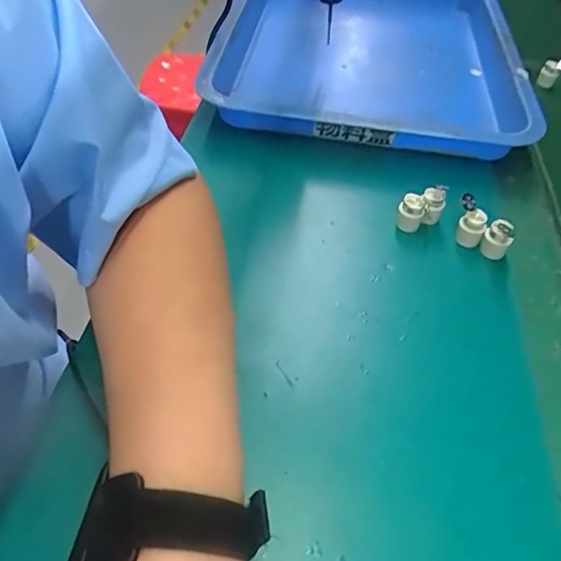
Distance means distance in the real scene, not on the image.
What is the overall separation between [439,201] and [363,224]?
6.2 centimetres

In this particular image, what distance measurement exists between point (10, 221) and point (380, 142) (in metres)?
0.37

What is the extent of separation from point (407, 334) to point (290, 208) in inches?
5.98

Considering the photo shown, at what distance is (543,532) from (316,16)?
1.963 ft

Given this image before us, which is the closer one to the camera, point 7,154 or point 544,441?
point 7,154

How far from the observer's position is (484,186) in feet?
1.67

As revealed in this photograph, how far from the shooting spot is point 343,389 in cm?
34.9

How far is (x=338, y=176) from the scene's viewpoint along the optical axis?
20.06 inches

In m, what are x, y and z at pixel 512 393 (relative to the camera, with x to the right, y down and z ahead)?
(0.147, 0.071, 0.343)

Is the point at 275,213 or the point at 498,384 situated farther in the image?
the point at 275,213

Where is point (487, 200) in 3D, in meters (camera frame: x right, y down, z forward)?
(0.193, -0.075, 0.505)

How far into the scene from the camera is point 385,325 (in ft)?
1.25

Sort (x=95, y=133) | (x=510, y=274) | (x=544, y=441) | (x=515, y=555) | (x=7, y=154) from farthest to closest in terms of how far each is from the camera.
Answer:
1. (x=510, y=274)
2. (x=544, y=441)
3. (x=515, y=555)
4. (x=95, y=133)
5. (x=7, y=154)

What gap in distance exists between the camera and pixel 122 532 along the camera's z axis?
0.727 ft

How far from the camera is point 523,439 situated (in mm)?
326

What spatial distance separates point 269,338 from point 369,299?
0.269ft

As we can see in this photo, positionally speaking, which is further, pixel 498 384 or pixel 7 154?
pixel 498 384

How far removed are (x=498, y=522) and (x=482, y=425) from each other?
5.5cm

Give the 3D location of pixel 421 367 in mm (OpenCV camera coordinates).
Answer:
(94, 58, 360)

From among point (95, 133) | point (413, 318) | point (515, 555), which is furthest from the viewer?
point (413, 318)

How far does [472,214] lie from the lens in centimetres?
42.7

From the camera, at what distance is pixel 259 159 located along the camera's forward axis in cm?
50.8

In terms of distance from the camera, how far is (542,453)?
1.055ft
